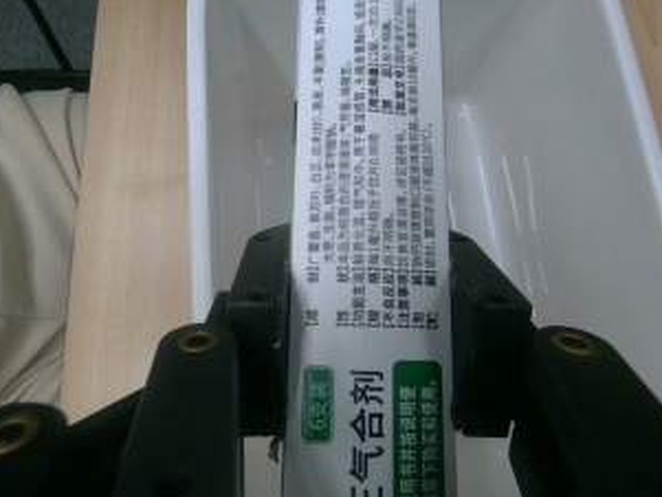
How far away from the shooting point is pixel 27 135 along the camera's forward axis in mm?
352

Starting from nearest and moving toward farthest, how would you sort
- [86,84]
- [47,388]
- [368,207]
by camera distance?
[368,207], [47,388], [86,84]

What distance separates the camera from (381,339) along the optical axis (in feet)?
0.28

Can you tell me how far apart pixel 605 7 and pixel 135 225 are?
27.1 centimetres

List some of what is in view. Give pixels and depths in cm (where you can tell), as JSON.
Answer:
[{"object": "bin", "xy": [559, 155]}, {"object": "carton", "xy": [370, 146], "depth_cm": 9.3}]

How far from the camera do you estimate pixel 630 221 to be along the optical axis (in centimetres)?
20.5

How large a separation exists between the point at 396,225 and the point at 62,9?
1.20 meters

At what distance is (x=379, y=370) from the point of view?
0.273ft

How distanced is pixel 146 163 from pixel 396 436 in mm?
276

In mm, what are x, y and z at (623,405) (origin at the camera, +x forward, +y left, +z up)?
(61, -37, -20)

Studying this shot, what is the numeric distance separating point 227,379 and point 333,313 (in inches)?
1.04

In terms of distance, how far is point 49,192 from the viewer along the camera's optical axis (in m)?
0.34

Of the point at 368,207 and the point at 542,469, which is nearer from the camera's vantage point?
the point at 542,469

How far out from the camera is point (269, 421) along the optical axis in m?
0.08

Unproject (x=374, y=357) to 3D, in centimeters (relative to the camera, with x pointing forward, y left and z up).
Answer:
(8.4, -0.8, -1.9)

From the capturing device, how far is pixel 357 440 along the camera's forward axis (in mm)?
81

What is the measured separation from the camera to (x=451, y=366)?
0.08m

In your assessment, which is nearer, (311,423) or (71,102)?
(311,423)
